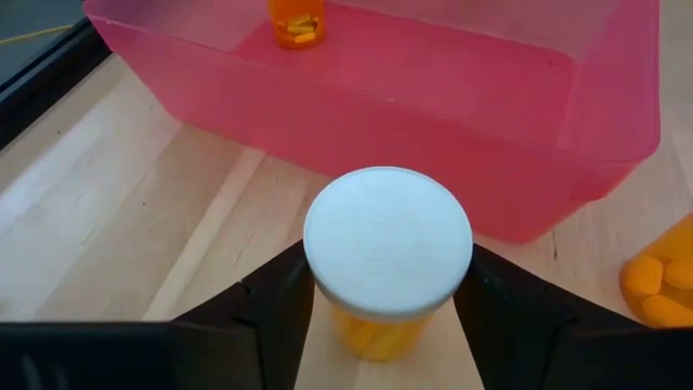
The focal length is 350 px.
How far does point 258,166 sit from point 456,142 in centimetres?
11.8

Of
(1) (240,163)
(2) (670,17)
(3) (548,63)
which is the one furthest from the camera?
(2) (670,17)

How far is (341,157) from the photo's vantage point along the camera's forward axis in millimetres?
173

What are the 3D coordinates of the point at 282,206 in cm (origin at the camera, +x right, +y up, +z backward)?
(-3.6, -0.4, -18.7)

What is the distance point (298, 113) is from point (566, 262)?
14.3 cm

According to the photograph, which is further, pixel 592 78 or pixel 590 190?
pixel 592 78

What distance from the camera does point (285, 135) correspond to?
0.182 meters

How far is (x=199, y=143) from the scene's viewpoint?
21.6 centimetres

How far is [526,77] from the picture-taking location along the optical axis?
0.780ft

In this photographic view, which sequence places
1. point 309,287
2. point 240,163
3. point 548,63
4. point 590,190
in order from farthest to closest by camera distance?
point 548,63
point 240,163
point 590,190
point 309,287

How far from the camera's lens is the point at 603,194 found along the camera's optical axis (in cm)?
12.3

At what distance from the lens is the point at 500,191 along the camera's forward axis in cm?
14.1

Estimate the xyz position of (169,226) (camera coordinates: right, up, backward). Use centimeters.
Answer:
(-9.5, -1.5, -18.3)

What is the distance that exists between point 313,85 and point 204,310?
3.90 inches

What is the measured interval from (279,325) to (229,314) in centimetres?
1.4

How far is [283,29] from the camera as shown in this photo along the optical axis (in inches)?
9.85

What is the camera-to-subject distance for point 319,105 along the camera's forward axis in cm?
14.8

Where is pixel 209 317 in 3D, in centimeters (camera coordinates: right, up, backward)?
(-2.5, -2.1, -6.1)

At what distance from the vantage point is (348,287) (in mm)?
90

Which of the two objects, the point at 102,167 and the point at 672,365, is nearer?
the point at 672,365

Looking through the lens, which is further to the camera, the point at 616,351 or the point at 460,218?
the point at 460,218

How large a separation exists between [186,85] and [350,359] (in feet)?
0.514

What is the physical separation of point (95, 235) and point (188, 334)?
0.180 metres
